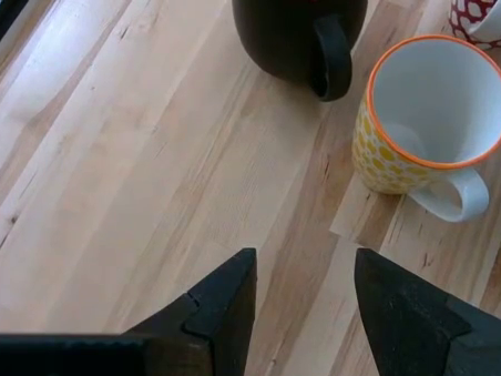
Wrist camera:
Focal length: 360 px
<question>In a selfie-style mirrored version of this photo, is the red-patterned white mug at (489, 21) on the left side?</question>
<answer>yes</answer>
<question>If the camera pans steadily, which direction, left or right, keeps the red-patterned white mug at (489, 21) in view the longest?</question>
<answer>right</answer>
